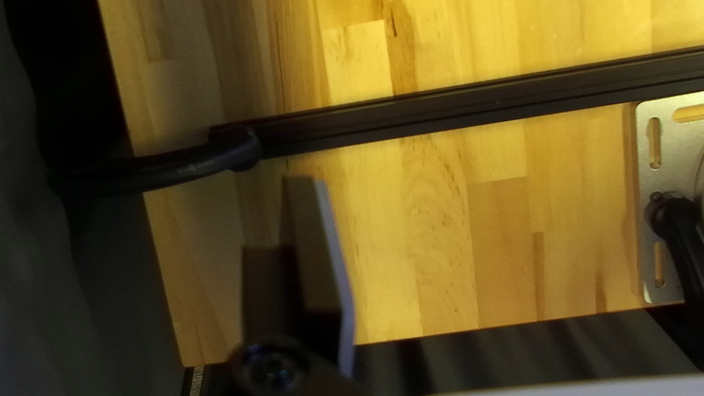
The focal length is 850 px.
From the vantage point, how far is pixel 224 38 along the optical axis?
0.47m

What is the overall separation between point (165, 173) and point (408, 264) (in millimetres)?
160

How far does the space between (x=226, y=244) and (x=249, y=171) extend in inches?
1.94

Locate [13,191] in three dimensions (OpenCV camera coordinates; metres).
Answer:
(-0.223, -0.004, 0.535)

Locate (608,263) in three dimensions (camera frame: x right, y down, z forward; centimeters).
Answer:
(14.9, 3.9, 53.5)

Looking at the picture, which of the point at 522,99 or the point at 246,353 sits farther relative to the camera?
the point at 522,99

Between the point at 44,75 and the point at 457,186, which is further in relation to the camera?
the point at 44,75

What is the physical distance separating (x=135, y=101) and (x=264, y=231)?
109mm

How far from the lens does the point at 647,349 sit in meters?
0.53

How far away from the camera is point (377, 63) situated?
1.590 ft

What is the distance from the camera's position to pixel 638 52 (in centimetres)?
49.5

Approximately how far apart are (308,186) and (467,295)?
16.17 inches

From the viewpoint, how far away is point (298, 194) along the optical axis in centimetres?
13.4

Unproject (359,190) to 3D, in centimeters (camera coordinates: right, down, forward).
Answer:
(0.3, -0.4, 50.7)

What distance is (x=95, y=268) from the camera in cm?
61.4

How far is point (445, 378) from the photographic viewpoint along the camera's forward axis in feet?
1.72

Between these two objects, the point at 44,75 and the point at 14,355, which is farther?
the point at 44,75

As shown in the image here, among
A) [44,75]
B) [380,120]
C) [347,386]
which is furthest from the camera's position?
[44,75]

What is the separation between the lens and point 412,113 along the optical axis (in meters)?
0.49

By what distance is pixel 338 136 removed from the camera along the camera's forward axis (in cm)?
49.0

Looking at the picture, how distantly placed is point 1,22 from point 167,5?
16.1 cm

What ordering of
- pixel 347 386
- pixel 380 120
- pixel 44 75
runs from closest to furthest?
pixel 347 386
pixel 380 120
pixel 44 75

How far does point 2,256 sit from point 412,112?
0.27 meters
